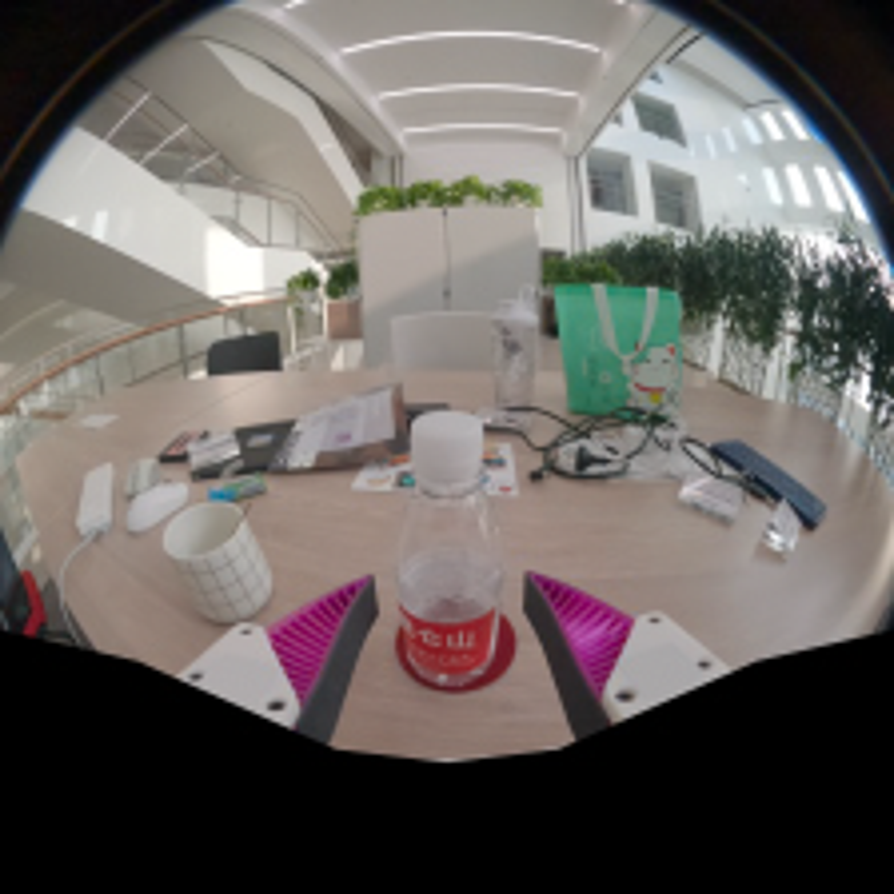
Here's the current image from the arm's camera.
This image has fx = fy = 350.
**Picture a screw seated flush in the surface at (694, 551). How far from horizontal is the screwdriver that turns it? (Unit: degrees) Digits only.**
90

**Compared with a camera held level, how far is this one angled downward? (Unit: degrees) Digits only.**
26

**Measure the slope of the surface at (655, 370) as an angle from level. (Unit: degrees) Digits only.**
86

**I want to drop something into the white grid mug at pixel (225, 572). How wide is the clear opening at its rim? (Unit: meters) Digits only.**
0.077

